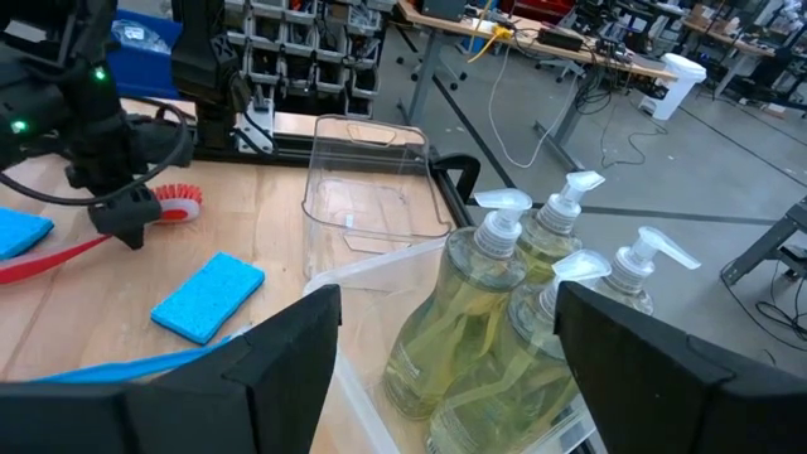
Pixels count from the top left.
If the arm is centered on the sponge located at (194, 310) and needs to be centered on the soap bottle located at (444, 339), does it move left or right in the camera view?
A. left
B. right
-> B. right
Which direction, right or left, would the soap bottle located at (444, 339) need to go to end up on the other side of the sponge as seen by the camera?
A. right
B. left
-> B. left
